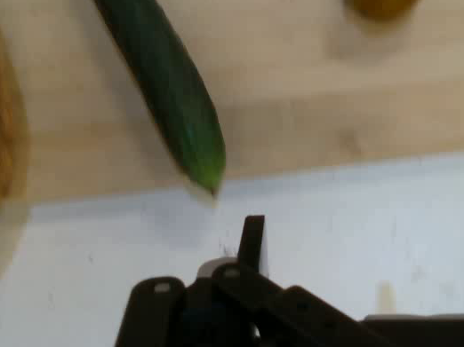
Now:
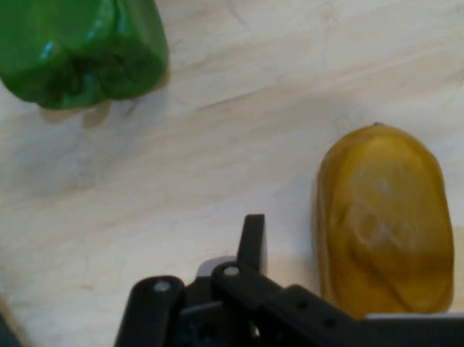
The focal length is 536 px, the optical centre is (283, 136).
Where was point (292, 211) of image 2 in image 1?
out of view
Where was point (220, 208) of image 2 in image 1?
out of view
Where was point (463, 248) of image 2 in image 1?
out of view
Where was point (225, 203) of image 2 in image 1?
out of view
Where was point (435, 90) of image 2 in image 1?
out of view
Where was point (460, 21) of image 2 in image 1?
out of view
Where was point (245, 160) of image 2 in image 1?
out of view
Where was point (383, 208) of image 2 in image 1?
out of view
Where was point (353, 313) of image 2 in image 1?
out of view
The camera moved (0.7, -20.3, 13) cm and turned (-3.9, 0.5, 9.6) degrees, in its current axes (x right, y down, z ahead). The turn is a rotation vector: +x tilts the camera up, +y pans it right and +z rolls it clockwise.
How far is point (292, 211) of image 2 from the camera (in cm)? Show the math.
In image 1: out of view, so can't triangulate
Depth ≈ 26.1 cm
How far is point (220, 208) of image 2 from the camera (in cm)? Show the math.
In image 1: out of view, so can't triangulate
Depth ≈ 26.5 cm
